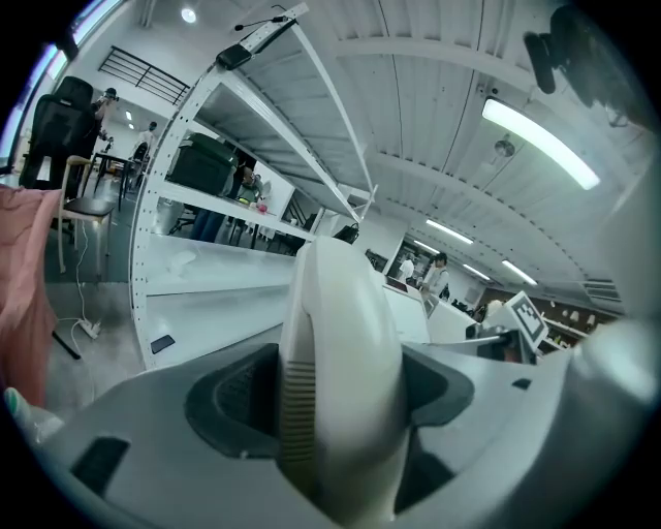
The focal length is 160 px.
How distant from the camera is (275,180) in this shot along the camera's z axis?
12.842 ft

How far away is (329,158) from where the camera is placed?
1505mm

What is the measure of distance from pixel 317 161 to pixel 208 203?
157.5 cm

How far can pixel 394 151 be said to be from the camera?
87.13 inches

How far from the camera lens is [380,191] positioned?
13.074 ft

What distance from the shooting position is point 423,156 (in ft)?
6.41

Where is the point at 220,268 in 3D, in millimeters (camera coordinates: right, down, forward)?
(-642, 21, 783)

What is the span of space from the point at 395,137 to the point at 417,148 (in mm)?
379

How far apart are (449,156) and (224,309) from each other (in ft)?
10.59

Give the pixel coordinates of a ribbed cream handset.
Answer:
(336, 363)

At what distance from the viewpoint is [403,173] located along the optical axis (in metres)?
2.66

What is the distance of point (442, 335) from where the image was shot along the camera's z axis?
61.7 cm

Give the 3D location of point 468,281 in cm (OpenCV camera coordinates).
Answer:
(515.7, 64.7, 479.2)

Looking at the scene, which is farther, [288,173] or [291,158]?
[288,173]

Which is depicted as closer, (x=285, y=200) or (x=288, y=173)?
(x=288, y=173)

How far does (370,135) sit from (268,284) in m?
2.59

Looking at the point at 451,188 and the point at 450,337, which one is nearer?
the point at 450,337

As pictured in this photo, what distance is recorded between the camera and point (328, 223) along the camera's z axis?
7.329 ft
